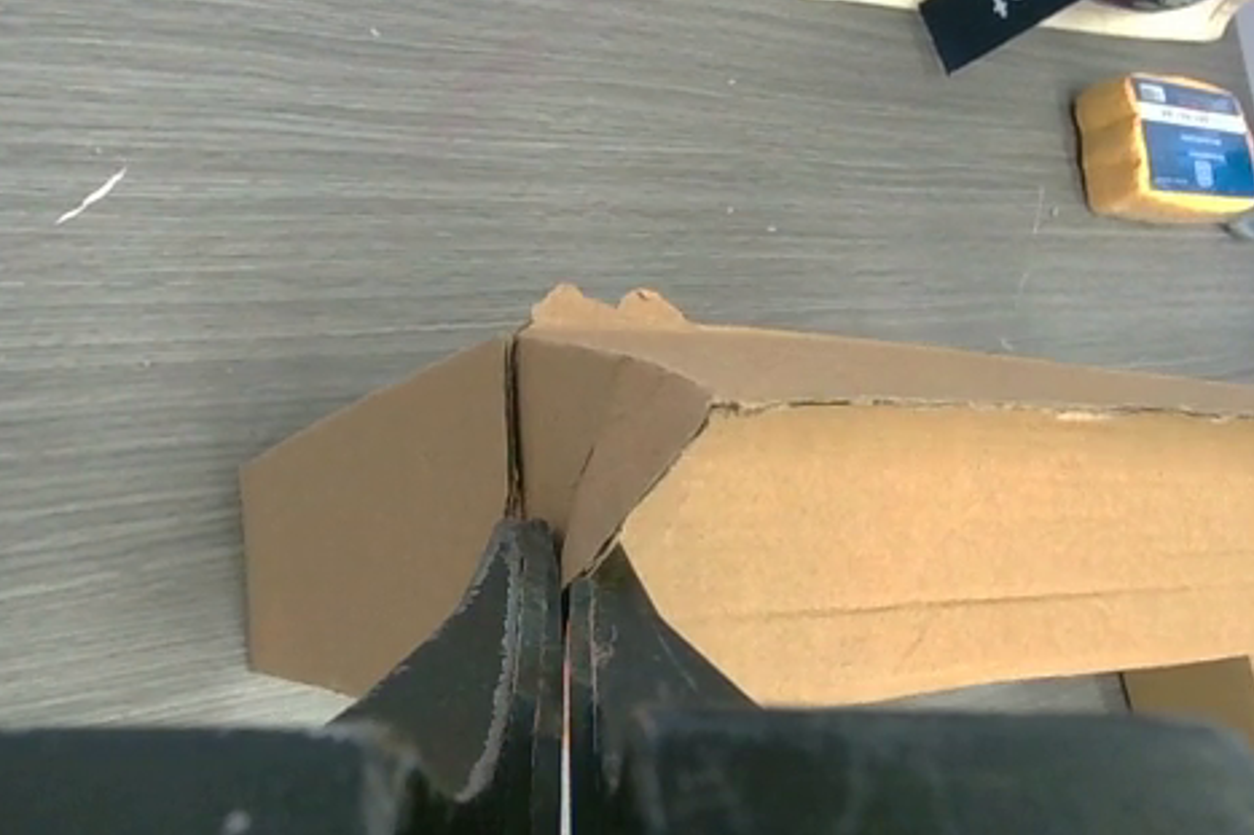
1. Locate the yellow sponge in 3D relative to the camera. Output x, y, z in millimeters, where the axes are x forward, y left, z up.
(532, -298, 146)
